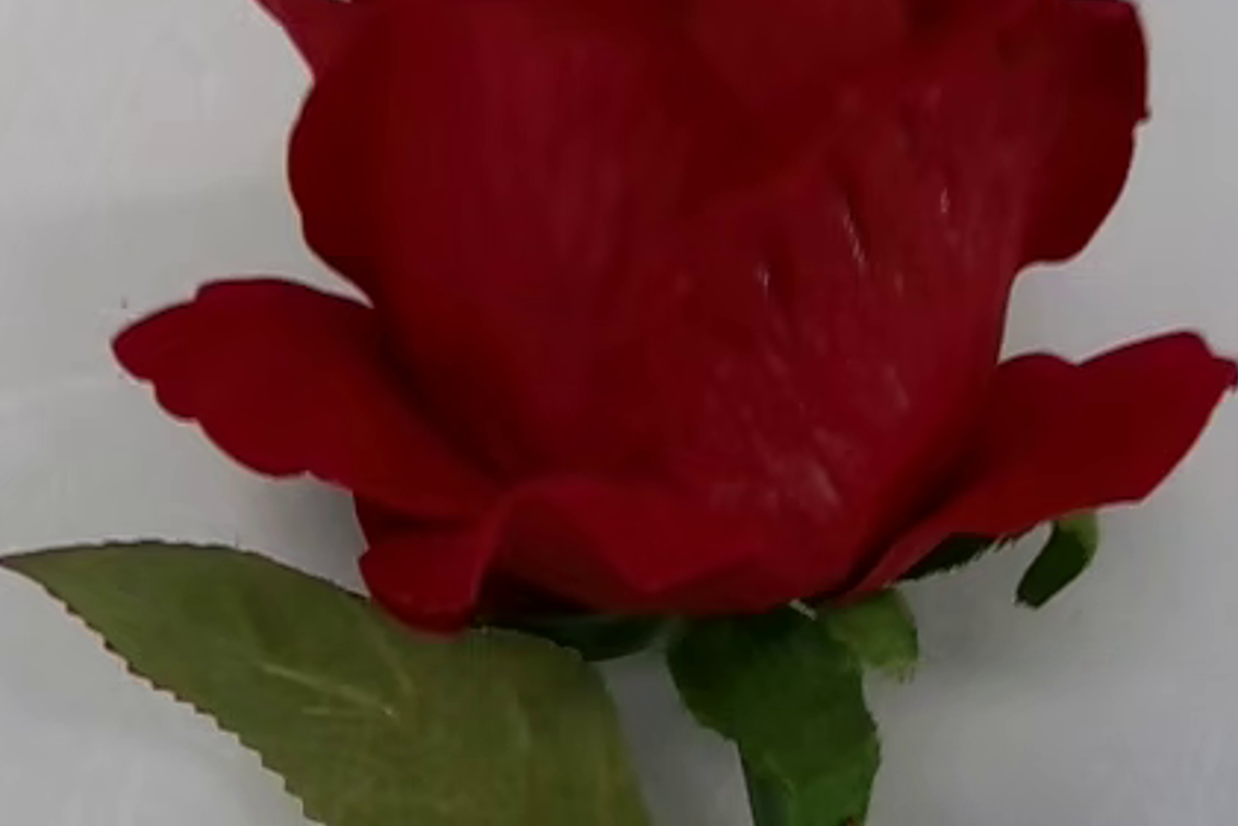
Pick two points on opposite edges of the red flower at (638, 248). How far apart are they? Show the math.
Actual size ~ 8.4 cm
Edges: (155, 386), (1145, 105)
Size in pixels = sqrt((1145 - 155)**2 + (386 - 105)**2) = 1029 px
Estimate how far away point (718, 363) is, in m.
0.084
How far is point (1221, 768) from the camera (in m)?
0.148
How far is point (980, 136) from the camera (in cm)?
8.6
